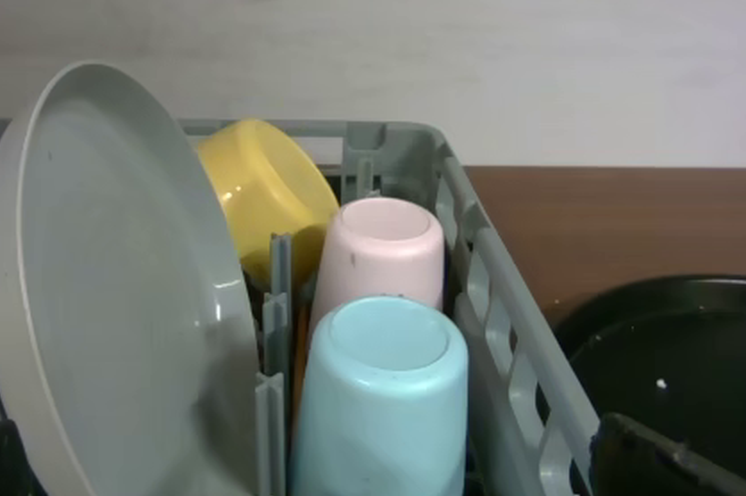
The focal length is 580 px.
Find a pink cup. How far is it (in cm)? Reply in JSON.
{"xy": [381, 259], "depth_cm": 26.8}
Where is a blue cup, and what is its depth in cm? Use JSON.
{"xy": [381, 421], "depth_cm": 19.6}
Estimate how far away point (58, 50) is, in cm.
56.8
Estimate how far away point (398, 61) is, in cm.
57.6
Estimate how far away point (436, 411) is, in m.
0.199
